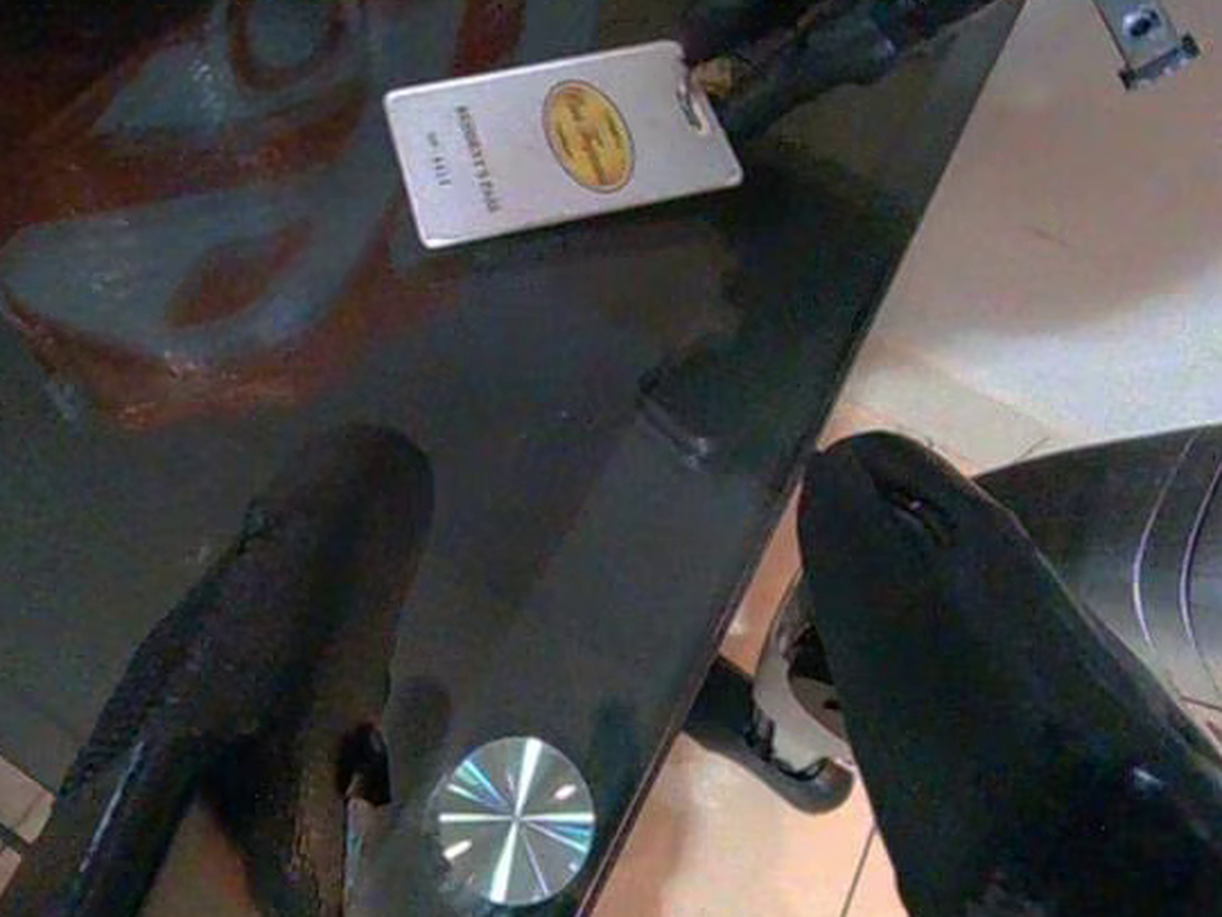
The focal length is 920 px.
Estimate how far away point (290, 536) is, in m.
0.074
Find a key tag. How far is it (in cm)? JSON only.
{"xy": [583, 136], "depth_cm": 24.9}
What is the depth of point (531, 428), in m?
0.222
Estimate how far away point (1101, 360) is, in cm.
76.1
